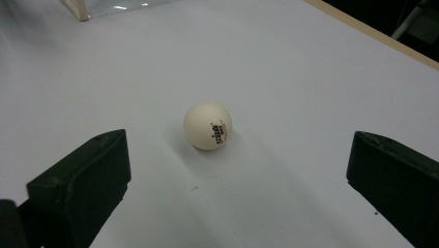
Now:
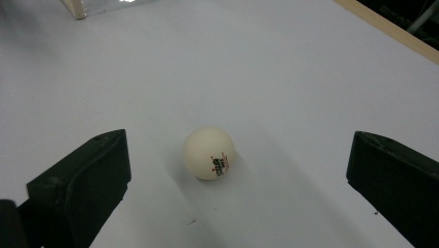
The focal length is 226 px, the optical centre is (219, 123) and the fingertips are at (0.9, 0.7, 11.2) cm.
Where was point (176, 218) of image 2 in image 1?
[179, 185]
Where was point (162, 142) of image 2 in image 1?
[163, 121]
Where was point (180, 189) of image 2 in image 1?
[182, 160]
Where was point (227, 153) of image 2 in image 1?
[225, 122]
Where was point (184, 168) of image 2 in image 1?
[185, 142]
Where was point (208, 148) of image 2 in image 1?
[207, 117]
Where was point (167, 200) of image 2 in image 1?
[169, 171]
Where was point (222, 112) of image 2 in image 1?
[218, 97]
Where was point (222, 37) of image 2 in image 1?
[217, 36]
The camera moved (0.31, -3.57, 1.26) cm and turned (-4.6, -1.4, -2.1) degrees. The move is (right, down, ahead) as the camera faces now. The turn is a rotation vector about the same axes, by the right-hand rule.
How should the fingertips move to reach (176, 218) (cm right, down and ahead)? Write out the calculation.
In image 1: (179, 185)
Lens distortion: small
Corrected for the turn = (179, 185) rotated by (4.6, 1.4, 2.1) degrees = (183, 164)
Parallax in y = 164 − 218 = -54 px
Pixels from centre = 164 − 123 = 41 px
Depth = (focal length × move down − pixels from centre × move ahead) / parallax = (226 × (-3.57) − 41 × 1.26) / (-54) = (-806.82 − 51.66) / (-54) = -858.48 / (-54) = 15.9 cm
Right of the camera = (x − centre x) × depth / focal length = (176 − 219) × 15.9 / 226 = -3.0 cm
Down from the camera = (y − centre y) × depth / focal length = (218 − 123) × 15.9 / 226 = 6.7 cm
Offset = (right, down, depth) − fingertips = (-3.0, 6.7, 15.9) − (0.9, 0.7, 11.2) = (-3.9, 6.0, 4.7) cm
Between the fingers? no
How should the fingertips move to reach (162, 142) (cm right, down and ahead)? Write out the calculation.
In image 1: (163, 121)
Lens distortion: small
Corrected for the turn = (163, 121) rotated by (4.6, 1.4, 2.1) degrees = (169, 101)
Parallax in y = 101 − 142 = -41 px
Pixels from centre = 101 − 123 = -22 px
Depth = (focal length × move down − pixels from centre × move ahead) / parallax = (226 × (-3.57) − (-22) × 1.26) / (-41) = (-806.82 − (-27.72)) / (-41) = -779.1 / (-41) = 19.0 cm
Right of the camera = (x − centre x) × depth / focal length = (162 − 219) × 19.0 / 226 = -4.8 cm
Down from the camera = (y − centre y) × depth / focal length = (142 − 123) × 19.0 / 226 = 1.6 cm
Offset = (right, down, depth) − fingertips = (-4.8, 1.6, 19.0) − (0.9, 0.7, 11.2) = (-5.7, 0.9, 7.8) cm
Between the fingers? no
